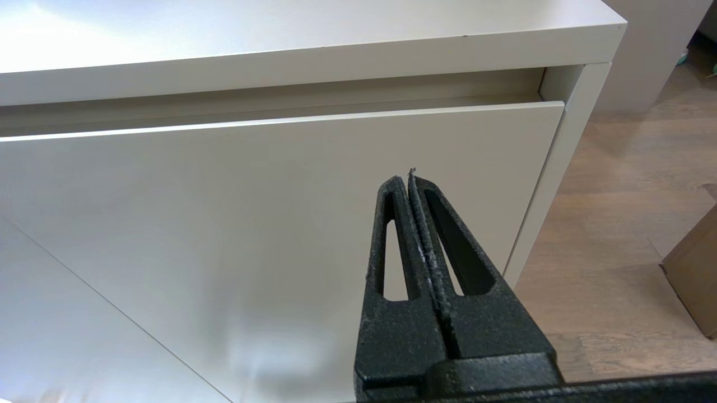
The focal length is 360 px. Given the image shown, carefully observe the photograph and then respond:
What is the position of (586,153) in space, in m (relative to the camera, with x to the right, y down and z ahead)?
(0.895, -0.191, 1.392)

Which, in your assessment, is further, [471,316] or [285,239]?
[285,239]

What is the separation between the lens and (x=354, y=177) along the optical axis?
338 mm

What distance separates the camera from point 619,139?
4.623 feet

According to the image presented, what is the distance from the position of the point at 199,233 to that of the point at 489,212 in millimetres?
304

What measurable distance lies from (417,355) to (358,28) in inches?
9.22

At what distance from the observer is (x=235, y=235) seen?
1.284ft

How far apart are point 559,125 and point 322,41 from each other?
0.196 meters

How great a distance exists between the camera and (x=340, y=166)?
1.073 ft

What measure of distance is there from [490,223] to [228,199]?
0.901 ft

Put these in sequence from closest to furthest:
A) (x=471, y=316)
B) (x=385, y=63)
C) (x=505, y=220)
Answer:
(x=471, y=316) < (x=385, y=63) < (x=505, y=220)

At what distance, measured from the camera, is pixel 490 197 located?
35.4cm

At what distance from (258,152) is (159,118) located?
82mm

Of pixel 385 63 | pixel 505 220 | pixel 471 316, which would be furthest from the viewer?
pixel 505 220

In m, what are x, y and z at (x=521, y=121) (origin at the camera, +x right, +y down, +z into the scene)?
(0.129, -0.064, 0.282)

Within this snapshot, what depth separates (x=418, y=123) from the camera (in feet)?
0.944

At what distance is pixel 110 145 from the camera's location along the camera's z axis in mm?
306

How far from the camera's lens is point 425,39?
240 millimetres

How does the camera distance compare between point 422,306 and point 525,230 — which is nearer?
point 422,306

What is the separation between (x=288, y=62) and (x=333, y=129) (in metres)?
0.065

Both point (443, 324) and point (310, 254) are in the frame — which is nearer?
point (443, 324)

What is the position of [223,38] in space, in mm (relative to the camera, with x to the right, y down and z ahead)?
(-97, -117, 256)

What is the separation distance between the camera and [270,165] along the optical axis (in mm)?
328
